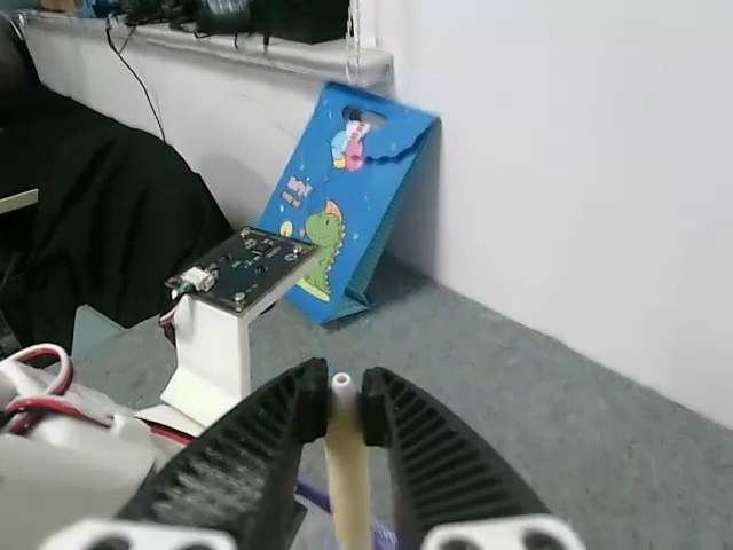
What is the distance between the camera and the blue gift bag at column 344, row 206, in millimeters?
625 mm.

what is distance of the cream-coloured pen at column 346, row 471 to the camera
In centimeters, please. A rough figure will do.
13 cm.

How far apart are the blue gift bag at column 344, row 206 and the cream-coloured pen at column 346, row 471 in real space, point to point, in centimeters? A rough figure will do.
51 cm.

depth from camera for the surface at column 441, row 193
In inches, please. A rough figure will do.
24 in.

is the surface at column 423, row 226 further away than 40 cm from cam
Yes.

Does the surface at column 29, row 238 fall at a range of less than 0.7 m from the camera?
No.

